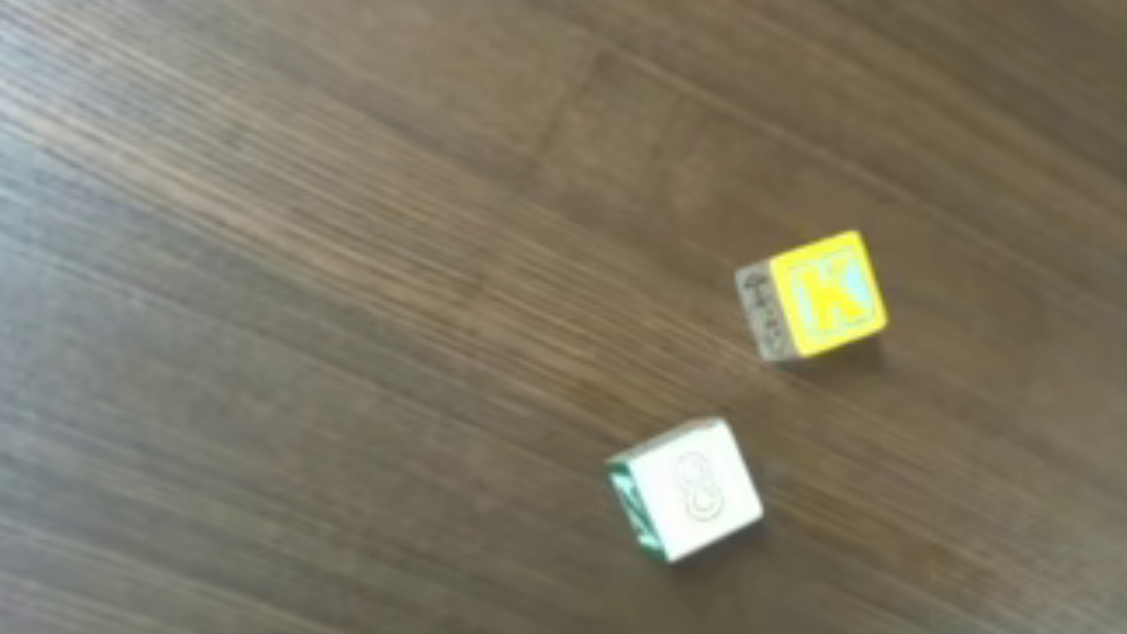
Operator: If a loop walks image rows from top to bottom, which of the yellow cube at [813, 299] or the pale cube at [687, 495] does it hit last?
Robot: the pale cube
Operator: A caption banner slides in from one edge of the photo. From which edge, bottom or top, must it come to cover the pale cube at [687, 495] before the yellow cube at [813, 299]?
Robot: bottom
